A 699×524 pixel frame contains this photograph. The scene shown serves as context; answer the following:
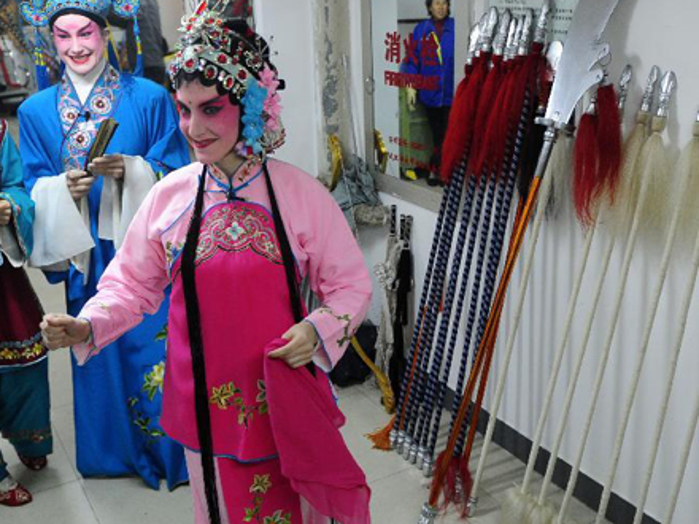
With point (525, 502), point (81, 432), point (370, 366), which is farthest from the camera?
point (370, 366)

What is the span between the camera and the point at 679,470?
1.89 metres

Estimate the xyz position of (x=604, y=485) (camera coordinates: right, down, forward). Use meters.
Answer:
(0.71, 0.62, 2.21)

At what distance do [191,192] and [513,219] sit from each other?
3.91ft

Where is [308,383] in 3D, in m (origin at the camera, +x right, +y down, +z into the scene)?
(-0.08, 0.25, 1.61)

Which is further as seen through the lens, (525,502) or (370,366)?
(370,366)

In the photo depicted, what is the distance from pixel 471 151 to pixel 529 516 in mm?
1065

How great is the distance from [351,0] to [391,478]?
185 cm

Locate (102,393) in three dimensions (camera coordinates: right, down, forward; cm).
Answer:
(-83, 44, 258)

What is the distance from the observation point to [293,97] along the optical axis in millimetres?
3297

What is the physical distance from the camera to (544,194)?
2.13 metres

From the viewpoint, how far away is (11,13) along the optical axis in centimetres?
441

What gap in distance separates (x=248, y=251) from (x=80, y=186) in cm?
99

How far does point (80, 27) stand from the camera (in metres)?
2.31

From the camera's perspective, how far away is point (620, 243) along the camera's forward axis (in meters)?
2.20

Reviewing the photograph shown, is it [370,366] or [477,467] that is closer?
[477,467]

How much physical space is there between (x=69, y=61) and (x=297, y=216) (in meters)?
1.15

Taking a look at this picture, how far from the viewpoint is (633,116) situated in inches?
81.7

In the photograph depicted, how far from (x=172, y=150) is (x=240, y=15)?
1.44 meters

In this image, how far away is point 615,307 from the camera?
206cm

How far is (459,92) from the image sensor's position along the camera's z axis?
7.80 ft

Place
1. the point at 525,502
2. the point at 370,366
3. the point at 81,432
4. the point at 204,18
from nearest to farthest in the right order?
the point at 204,18 < the point at 525,502 < the point at 81,432 < the point at 370,366

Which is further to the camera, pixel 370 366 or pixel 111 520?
pixel 370 366
